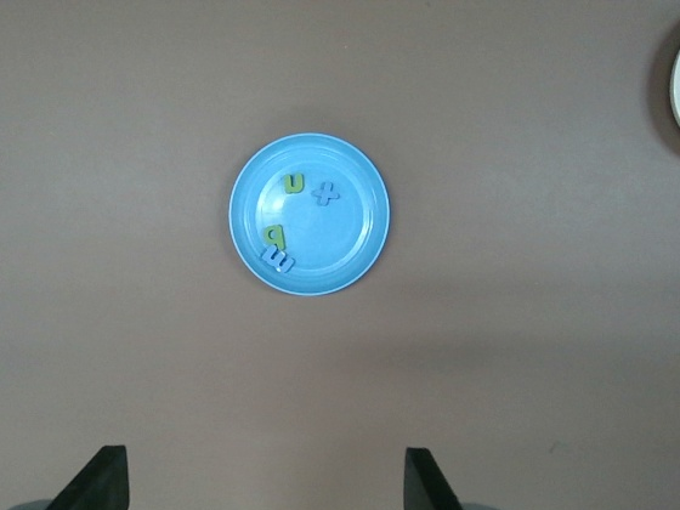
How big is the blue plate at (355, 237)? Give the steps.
Physical span ≈ 20.1 cm
Edges: (228, 214), (390, 214)
Apparent span = 390 - 228 = 162 px
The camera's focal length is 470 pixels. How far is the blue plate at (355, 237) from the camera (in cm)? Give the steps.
Distance = focal length * physical span / apparent span = 470 * 20.1 / 162 = 58.3 cm
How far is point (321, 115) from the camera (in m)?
0.591
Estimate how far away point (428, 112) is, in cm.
58.8
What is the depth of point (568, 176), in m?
0.596
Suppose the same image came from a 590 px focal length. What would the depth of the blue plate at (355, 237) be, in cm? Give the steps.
Distance = focal length * physical span / apparent span = 590 * 20.1 / 162 = 73.2 cm
